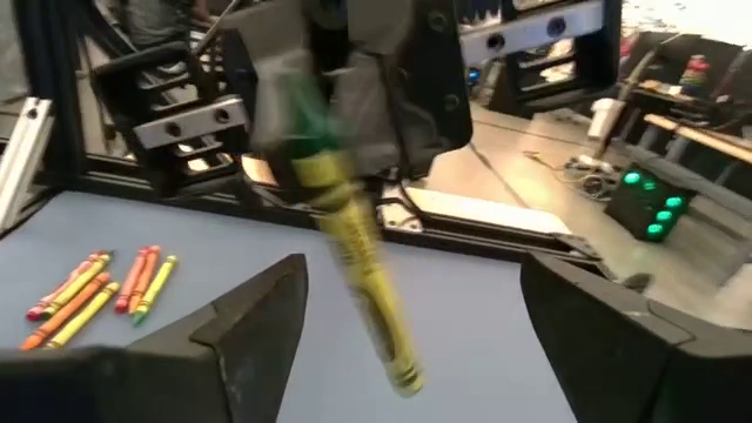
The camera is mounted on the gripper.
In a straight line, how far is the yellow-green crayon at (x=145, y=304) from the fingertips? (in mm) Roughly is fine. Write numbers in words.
Three hundred nine millimetres
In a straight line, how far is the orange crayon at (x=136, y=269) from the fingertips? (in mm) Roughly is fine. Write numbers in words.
Three hundred forty-eight millimetres
